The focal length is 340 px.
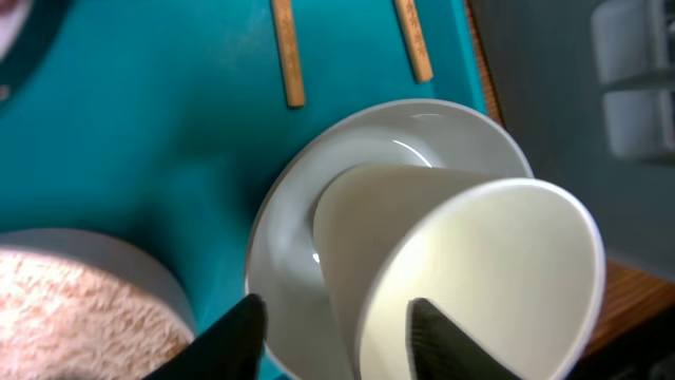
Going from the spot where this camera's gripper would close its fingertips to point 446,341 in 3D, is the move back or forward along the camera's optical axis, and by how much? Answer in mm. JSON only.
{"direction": "back", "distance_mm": 27}

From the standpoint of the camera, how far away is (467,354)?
6.2 cm

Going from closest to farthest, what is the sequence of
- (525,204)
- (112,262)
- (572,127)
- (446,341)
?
(446,341) < (525,204) < (112,262) < (572,127)

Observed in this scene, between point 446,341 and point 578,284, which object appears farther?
point 578,284

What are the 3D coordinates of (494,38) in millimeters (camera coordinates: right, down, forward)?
(73, -72, 160)

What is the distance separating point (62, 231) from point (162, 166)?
43mm

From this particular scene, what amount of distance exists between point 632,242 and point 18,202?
256mm

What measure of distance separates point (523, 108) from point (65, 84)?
0.195 metres

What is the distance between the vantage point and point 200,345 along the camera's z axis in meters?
0.064

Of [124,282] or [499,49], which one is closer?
[124,282]

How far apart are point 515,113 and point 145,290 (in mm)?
183

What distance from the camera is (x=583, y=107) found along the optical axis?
0.140 m

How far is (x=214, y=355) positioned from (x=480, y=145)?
0.387 feet

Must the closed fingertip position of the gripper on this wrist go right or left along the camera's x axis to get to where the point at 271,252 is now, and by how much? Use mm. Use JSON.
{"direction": "left", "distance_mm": 26}

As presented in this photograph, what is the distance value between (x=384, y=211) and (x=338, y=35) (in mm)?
90

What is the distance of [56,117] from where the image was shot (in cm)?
12.4

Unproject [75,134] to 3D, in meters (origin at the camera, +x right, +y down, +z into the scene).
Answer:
(-0.099, -0.021, 0.127)

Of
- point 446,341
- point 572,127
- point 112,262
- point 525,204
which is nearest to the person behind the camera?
point 446,341

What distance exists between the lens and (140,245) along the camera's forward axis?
143 mm

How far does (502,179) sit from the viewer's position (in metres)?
0.081

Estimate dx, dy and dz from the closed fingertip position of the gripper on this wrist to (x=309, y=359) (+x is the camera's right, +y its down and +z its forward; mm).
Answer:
(-10, 32, 38)

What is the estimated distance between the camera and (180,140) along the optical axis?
13.7 centimetres

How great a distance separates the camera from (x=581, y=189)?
0.535 feet

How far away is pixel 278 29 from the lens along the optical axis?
134mm

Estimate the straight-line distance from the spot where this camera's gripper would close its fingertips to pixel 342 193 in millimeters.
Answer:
47

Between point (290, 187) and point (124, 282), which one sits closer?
point (124, 282)

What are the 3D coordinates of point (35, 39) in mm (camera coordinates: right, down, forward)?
(-105, -52, 117)
